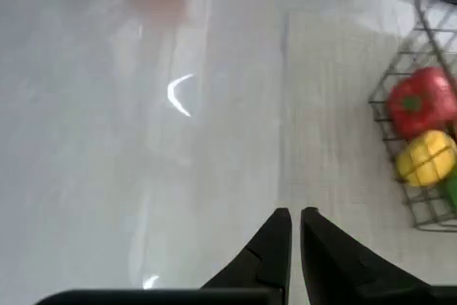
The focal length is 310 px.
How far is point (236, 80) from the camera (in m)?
0.34
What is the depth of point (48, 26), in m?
0.31
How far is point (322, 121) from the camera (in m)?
0.35
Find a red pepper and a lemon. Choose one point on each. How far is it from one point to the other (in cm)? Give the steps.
Red pepper: at (416, 102), depth ≈ 33.2 cm
Lemon: at (426, 155), depth ≈ 31.4 cm
Offset across the image ≈ 5.7 cm
Depth offset = 33.2 − 31.4 = 1.8 cm
Total distance = √(offset across the image² + depth offset²) = √(5.7² + 1.8²) = 6.0 cm
